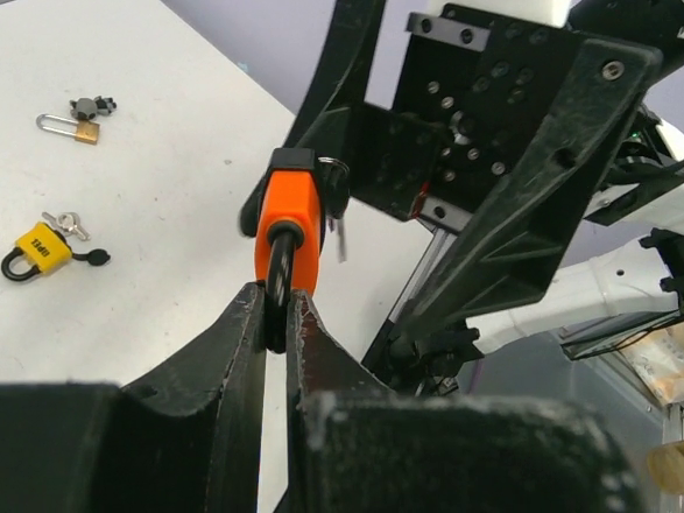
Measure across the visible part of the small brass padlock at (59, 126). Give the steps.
Physical size ~ 7.4 cm
Edges: (36, 121), (97, 134)
Apparent size = sqrt((97 - 36)**2 + (134 - 121)**2) = 62 px
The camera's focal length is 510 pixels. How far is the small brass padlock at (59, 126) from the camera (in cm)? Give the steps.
Distance = focal length * physical size / apparent size = 510 * 7.4 / 62 = 60.9 cm
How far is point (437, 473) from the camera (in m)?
0.030
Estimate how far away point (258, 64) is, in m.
0.887
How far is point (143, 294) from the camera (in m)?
0.576
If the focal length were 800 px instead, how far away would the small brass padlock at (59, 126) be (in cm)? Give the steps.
Distance = focal length * physical size / apparent size = 800 * 7.4 / 62 = 95.5 cm
